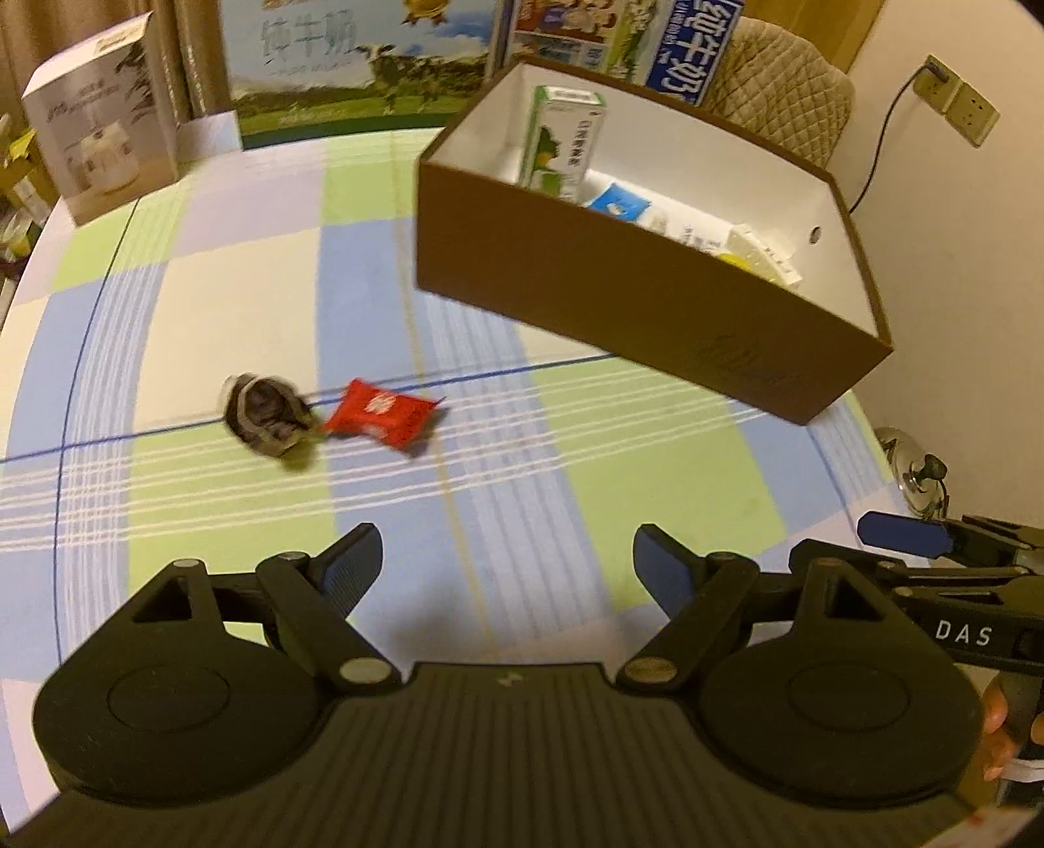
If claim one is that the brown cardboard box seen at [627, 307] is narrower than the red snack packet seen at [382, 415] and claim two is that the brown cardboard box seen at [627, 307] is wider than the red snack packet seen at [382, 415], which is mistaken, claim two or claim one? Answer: Claim one.
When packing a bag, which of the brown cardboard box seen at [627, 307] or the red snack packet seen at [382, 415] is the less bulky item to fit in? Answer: The red snack packet.
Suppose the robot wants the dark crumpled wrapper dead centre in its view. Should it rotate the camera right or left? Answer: Left.
